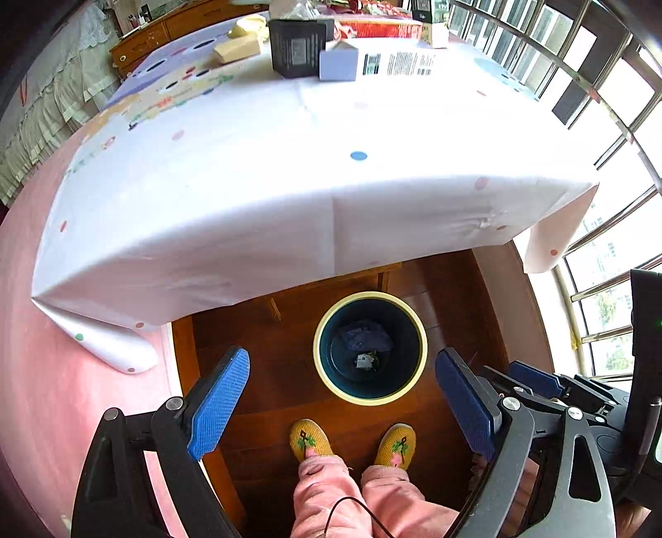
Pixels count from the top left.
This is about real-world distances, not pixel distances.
How far is the spot at (x=380, y=137) from the spot at (x=301, y=382)? Tell me briefly. roughly 28.4 inches
How far back from the lens is the spot at (x=159, y=139)? Tell me briefly. Looks like 6.6 inches.
In this picture, how far from the camera is the spot at (x=493, y=114)? Tell me briefly. Close to 7.4 inches.
How far back from the lens is the spot at (x=380, y=137)? Tell me briefly. Around 6.4 inches.
Range to the spot at (x=413, y=306)? Tell me briefly. 30.9 inches from the camera.
